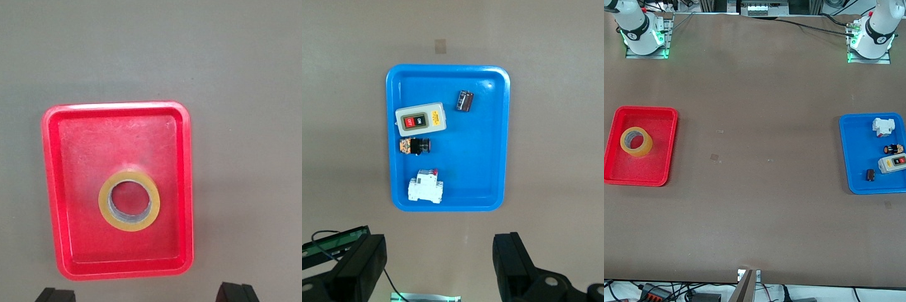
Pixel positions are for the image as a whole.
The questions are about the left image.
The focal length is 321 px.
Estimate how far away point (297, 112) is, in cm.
60.6
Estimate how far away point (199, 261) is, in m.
0.66
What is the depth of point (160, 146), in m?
0.61
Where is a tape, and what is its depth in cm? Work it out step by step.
Pixel: (129, 226)
Edge pixels: (98, 200), (159, 200)
Size in pixels = 159 − 98 = 61 px
Physical size ≈ 11.1 cm
Distance = focal length × physical size ÷ size in pixels = 321 × 11.1 ÷ 61 = 58.4 cm
